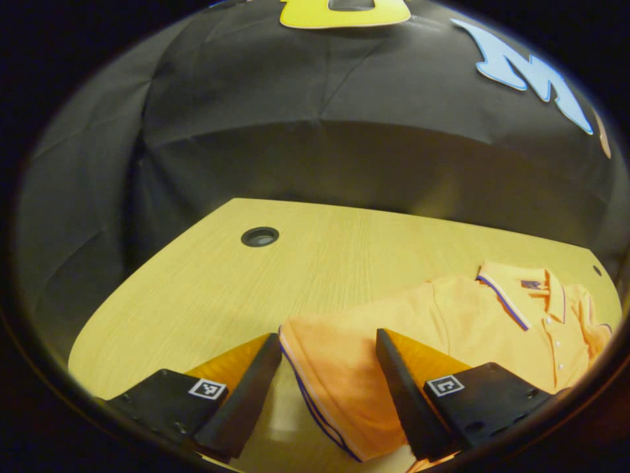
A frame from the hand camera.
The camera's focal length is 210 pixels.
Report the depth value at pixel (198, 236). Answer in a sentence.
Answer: The range from the camera to pixel (198, 236) is 302 millimetres.
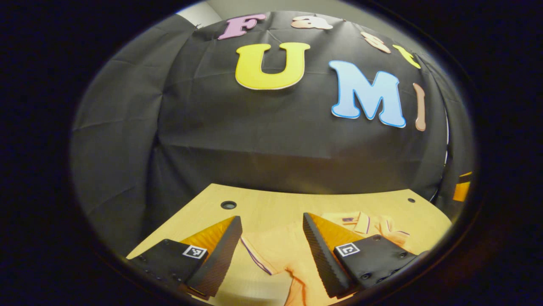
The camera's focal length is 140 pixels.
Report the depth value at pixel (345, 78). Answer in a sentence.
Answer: The range from the camera to pixel (345, 78) is 445 millimetres.
